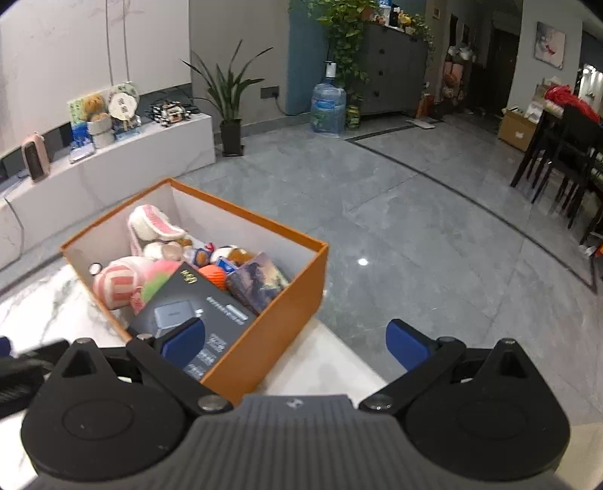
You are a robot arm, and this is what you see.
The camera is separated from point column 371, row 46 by 1.44 metres.
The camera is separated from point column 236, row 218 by 0.41 metres.
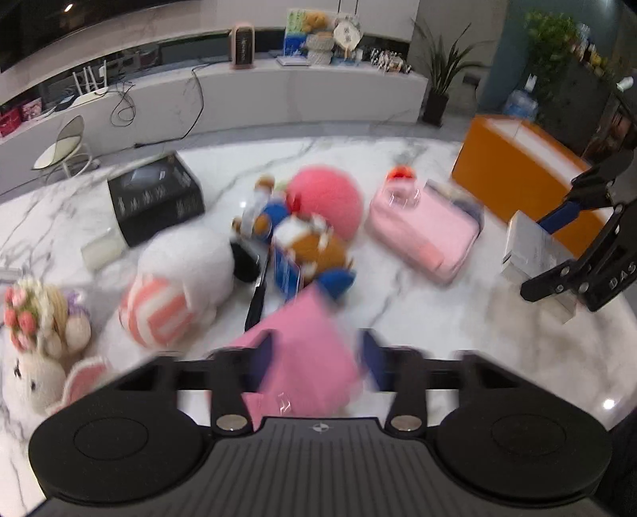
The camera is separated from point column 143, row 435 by 0.05 metres.
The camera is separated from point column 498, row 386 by 0.07 metres.
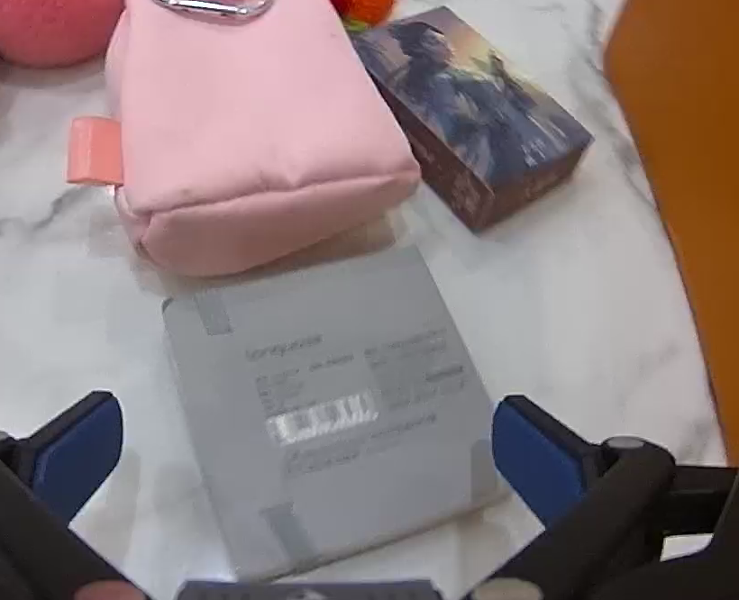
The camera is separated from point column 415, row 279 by 0.20 metres.
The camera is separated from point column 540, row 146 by 0.23 metres.
